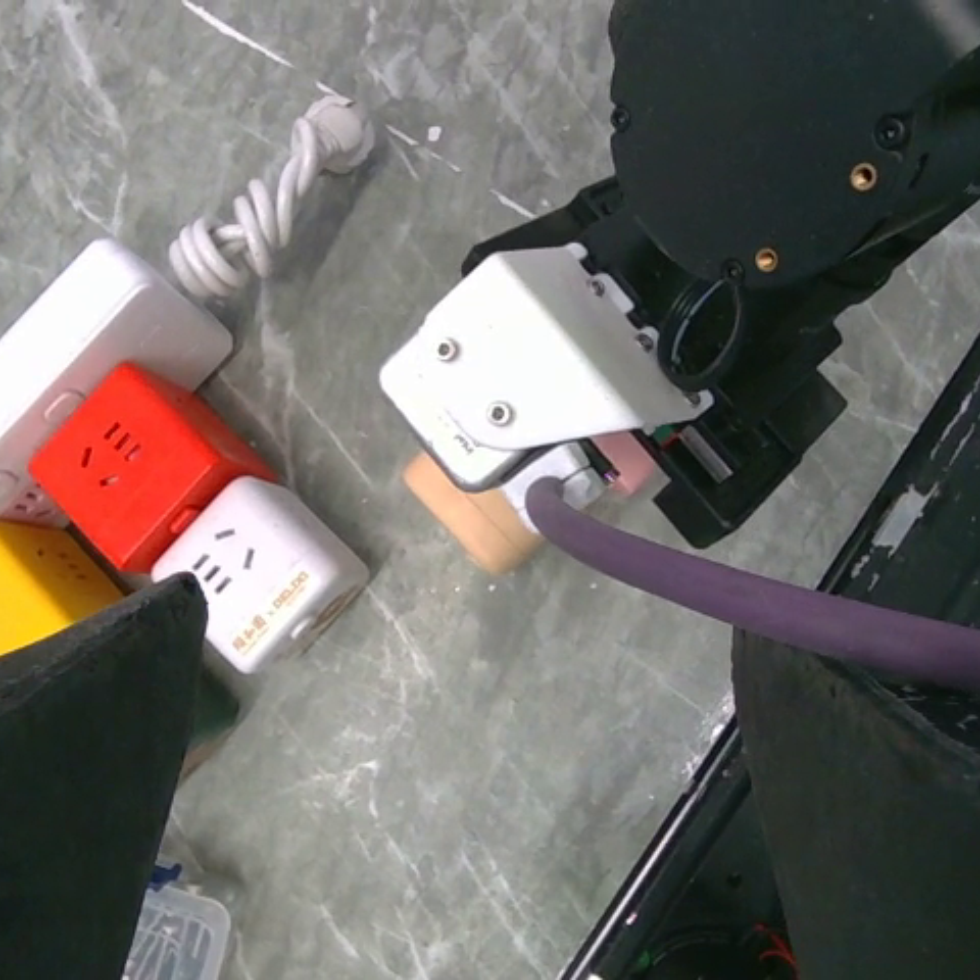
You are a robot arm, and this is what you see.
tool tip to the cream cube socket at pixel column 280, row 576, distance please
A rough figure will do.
8 inches

